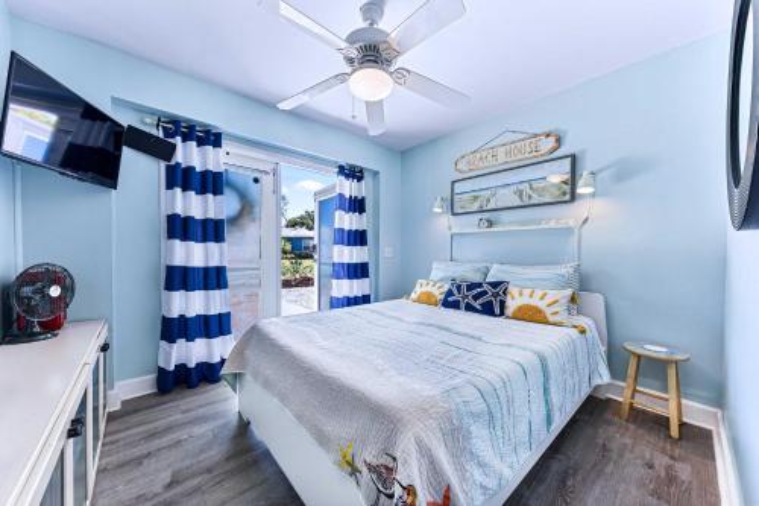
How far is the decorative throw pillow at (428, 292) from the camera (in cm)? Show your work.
Opposite edges: (413, 289), (444, 294)
Physical span ≈ 30.4 cm
Apparent span = sqrt((444 - 413)^2 + (294 - 289)^2) = 31 px
Focal length ≈ 300 px
Depth = focal length * physical span / apparent span = 300 * 30.4 / 31 = 294.2 cm
